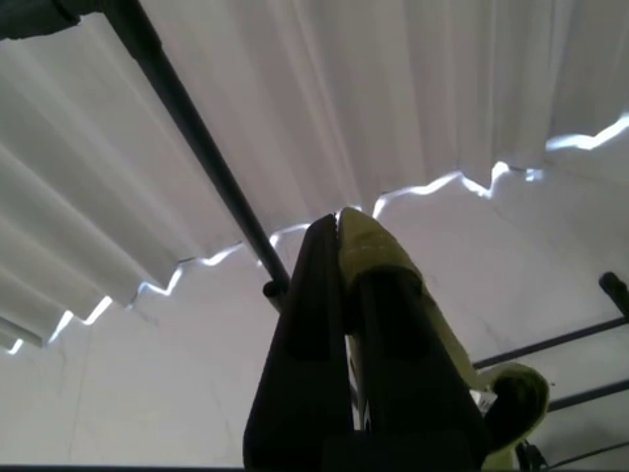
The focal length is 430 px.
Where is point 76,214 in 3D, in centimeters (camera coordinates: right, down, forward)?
(-72.0, -6.5, 125.8)

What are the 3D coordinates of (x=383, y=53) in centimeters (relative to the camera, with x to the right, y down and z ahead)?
(17.9, -47.5, 110.4)

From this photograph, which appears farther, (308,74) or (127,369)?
(127,369)

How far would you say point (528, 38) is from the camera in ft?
3.607

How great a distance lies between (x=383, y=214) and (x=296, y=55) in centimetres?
64.3

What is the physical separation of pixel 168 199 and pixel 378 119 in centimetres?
70.2

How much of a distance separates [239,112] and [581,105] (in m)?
1.060

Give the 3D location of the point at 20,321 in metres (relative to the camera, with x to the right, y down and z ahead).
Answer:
(-1.063, 0.311, 1.487)

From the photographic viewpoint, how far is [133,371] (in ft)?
4.631

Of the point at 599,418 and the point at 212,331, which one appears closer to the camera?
the point at 599,418

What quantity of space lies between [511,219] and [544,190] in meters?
0.156

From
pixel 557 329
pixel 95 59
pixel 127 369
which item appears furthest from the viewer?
pixel 127 369

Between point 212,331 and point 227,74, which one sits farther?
point 212,331

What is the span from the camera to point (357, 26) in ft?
3.406

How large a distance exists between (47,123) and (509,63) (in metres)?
1.230

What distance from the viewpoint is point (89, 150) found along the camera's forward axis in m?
1.152

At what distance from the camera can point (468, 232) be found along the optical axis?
1384 millimetres

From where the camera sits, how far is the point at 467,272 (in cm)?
130.7

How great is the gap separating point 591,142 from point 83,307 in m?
1.902

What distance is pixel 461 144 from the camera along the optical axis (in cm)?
139.8

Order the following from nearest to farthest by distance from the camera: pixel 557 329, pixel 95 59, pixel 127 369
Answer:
pixel 95 59, pixel 557 329, pixel 127 369

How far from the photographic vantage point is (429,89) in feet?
3.988

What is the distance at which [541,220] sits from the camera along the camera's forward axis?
4.397 feet
